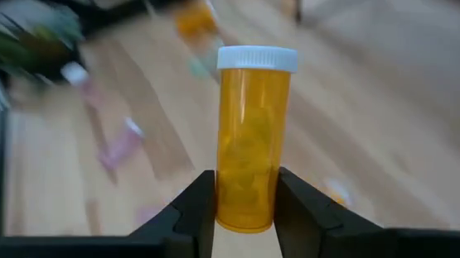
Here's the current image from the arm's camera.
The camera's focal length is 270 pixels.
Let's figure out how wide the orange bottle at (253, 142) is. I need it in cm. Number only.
2.3
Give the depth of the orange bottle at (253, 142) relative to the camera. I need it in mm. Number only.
89
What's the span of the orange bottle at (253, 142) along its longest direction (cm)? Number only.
6.3
